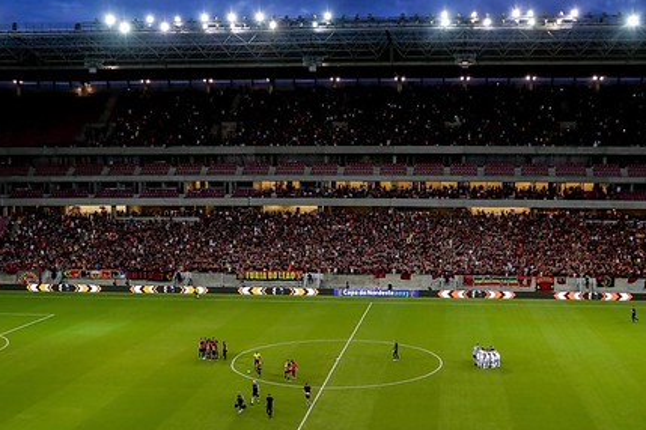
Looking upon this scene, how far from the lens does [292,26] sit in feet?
219

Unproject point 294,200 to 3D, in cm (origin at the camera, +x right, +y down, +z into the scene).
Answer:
(-285, -139, 7973)

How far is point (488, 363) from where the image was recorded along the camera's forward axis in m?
40.1

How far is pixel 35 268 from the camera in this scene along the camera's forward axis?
2836 inches

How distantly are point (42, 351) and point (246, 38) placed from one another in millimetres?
35304

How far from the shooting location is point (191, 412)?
3392 centimetres

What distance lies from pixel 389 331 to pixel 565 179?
35.5m

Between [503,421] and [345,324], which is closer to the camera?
[503,421]

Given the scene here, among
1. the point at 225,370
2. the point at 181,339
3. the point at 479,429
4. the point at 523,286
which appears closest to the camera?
the point at 479,429

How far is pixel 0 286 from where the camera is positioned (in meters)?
70.6

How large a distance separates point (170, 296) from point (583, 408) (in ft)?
136

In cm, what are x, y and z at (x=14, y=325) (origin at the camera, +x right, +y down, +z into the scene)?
(-2126, 776, 5417)

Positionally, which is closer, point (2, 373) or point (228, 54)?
point (2, 373)

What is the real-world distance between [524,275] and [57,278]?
42.0 m

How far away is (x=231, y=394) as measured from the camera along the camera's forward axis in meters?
36.6

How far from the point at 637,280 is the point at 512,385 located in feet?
102

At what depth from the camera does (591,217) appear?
75608 millimetres

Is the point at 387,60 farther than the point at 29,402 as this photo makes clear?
Yes

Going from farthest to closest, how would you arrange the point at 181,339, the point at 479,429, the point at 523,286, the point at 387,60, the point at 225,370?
the point at 387,60
the point at 523,286
the point at 181,339
the point at 225,370
the point at 479,429

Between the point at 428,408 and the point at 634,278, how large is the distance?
3621 cm

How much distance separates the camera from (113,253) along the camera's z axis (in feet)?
242

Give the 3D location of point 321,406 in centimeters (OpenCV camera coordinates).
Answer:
(-6, 882, 3446)

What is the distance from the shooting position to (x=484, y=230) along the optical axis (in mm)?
72918
